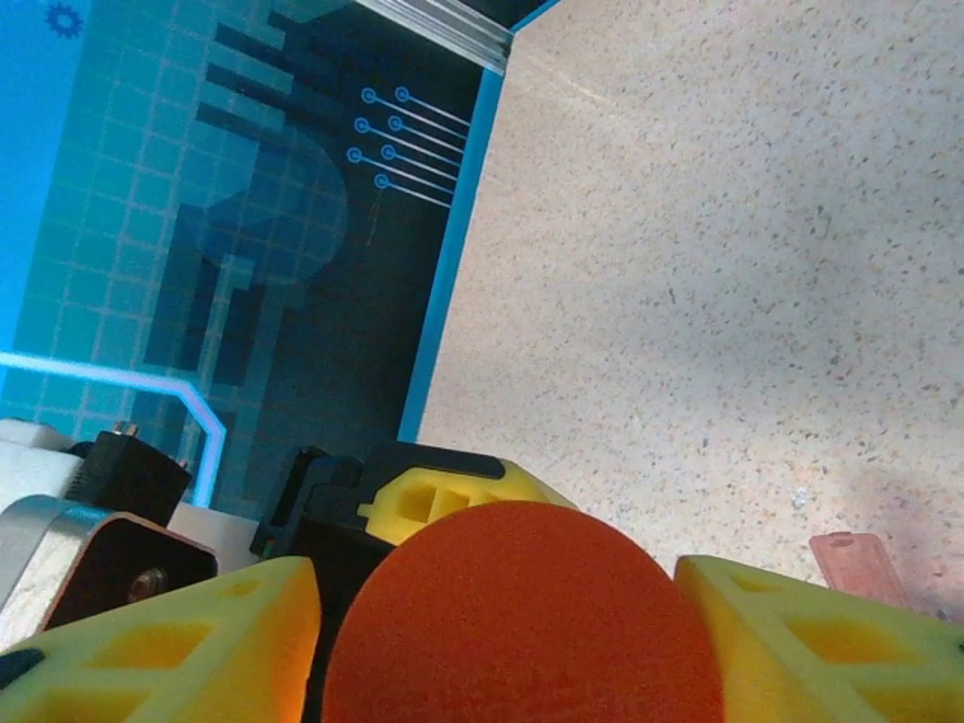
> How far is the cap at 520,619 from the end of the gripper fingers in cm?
1.8cm.
